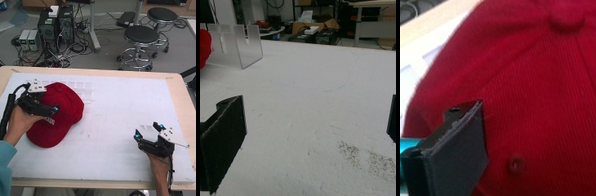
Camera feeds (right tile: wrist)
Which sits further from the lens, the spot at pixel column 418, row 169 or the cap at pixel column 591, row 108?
the cap at pixel column 591, row 108
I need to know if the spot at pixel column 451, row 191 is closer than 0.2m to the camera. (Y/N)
Y
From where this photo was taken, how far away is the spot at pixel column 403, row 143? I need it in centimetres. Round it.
9cm
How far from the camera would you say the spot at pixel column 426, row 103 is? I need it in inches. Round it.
5in
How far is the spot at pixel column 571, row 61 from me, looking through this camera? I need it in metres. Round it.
0.12m
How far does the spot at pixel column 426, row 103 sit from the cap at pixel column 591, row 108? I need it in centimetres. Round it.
7cm
